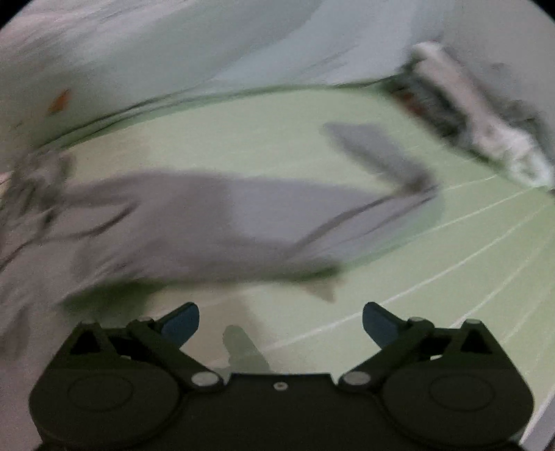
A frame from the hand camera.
> If you measured from the camera, would pixel (193,289) or pixel (384,77) be closer?
pixel (193,289)
> If you measured from the camera, would pixel (316,205) or pixel (308,70) be closer?
pixel (316,205)
> If you measured from the camera, would pixel (245,316) or pixel (174,123) be closer?
pixel (245,316)
> Camera-to-pixel (338,218) range? [centimeters]
26.5
> how far is pixel (174,123) from pixel (384,77) in real life
[centimeters]
42.4
> Between pixel (308,70) and pixel (245,316), what's the distance? [centimeters]
43.7
